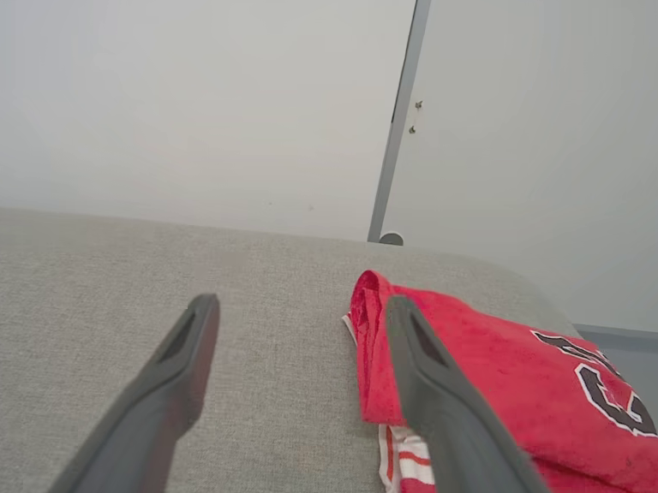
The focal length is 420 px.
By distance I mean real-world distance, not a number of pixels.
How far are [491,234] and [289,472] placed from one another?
0.70 m

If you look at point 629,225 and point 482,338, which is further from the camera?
point 629,225

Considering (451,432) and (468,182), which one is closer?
(451,432)

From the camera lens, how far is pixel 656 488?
0.842 feet

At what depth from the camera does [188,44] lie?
551mm

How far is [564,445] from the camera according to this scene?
24.3 centimetres

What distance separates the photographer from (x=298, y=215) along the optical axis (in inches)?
27.28

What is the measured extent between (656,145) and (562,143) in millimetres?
162

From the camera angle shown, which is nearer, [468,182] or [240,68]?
[240,68]

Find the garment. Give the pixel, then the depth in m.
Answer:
[520,380], 0.270 m

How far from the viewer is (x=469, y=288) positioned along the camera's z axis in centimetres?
44.3

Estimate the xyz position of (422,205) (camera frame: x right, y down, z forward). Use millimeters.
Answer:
(171, -76, 796)

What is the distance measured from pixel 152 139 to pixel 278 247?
1.020 feet

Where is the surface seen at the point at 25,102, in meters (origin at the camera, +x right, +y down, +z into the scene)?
(-0.434, -0.207, 0.559)

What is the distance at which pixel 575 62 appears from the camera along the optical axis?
2.223ft

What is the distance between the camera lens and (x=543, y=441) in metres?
0.24

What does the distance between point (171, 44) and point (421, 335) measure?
1.937 ft

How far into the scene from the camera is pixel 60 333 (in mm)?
282
